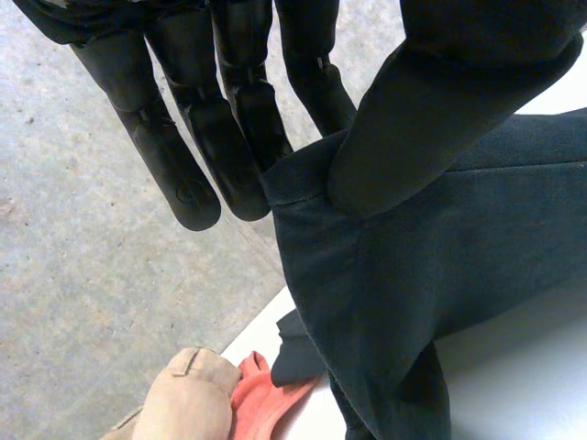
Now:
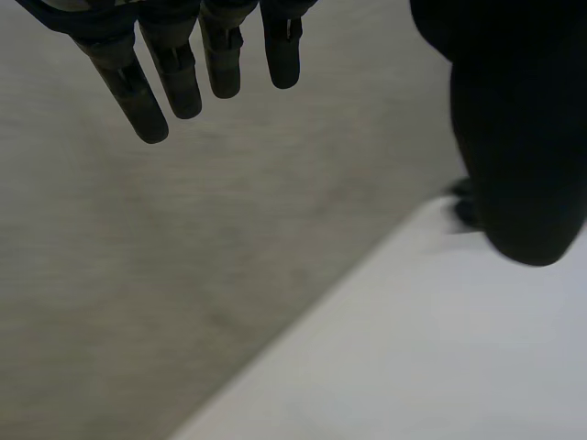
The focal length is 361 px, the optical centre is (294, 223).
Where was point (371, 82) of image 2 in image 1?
out of view
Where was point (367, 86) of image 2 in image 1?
out of view
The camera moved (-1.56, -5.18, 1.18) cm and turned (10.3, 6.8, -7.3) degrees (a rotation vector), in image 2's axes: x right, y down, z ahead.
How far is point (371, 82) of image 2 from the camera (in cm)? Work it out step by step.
Match in image 1: out of view, so can't triangulate
Depth ≈ 90.2 cm
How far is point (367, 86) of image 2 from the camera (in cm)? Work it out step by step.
Match in image 1: out of view, so can't triangulate
Depth ≈ 89.5 cm
